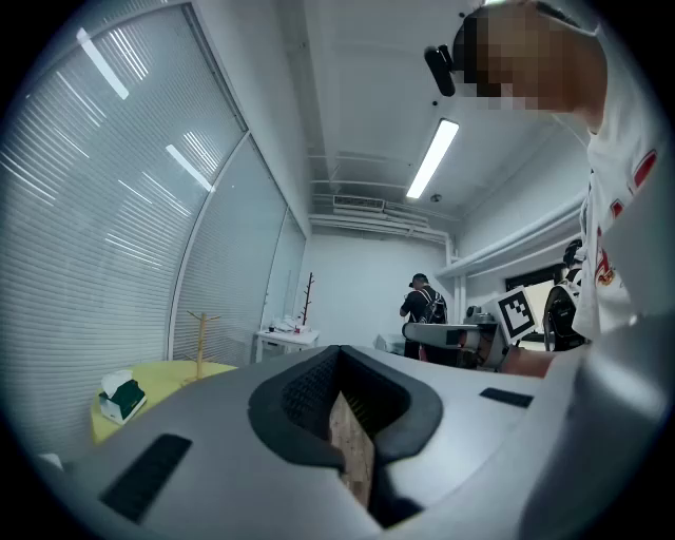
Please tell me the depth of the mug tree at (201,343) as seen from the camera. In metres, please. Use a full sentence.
The mug tree at (201,343) appears at a camera distance of 0.51 m.
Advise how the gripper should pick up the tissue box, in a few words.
Squeeze its sides gently, without crushing.
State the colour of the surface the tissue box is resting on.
The surface under the tissue box is yellow.
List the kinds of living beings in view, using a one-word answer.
People
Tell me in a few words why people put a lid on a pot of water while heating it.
To make it boil faster
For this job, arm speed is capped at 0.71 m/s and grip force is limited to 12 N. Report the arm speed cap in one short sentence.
The arm speed is capped at 0.71 m/s.
